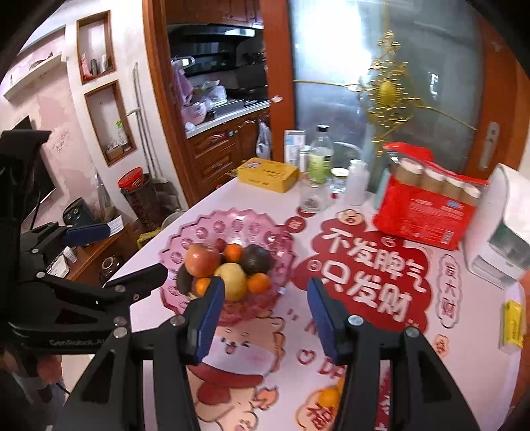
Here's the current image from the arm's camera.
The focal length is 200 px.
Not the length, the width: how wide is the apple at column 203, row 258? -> 6.3 centimetres.
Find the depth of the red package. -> 35.3 centimetres.
